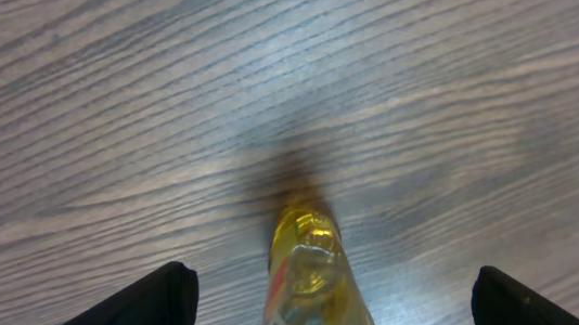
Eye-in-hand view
Query: How far should you strafe to line up with the bottle? (Unit: mm)
Result: 4 millimetres left
Query: Robot self-check: advance 10 millimetres in gripper direction; still short of the bottle?
Result: Yes
Query: Where does the bottle lie vertically with respect to the gripper's line of approach, according to the wrist camera? (Unit: mm)
Result: 43 millimetres down
